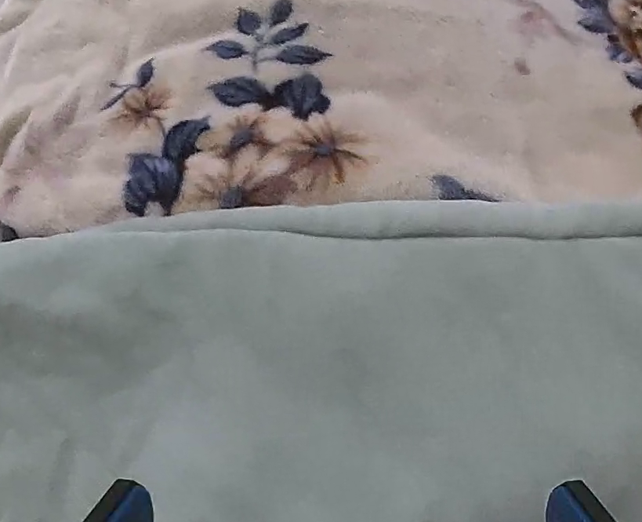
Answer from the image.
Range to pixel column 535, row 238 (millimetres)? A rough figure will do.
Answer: 179 millimeters
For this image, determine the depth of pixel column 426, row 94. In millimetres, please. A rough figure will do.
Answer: 215 millimeters
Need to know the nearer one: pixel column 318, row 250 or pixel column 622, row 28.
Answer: Pixel column 318, row 250
